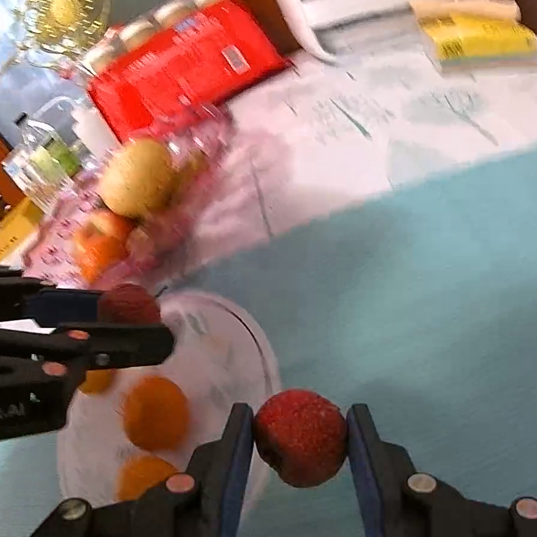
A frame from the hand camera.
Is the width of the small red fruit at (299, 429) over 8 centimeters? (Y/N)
N.
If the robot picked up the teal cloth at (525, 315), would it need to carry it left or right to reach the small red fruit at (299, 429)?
Left.
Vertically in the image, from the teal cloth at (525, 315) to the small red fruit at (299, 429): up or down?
Down.
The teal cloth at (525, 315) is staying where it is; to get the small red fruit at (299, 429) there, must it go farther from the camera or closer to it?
Farther.
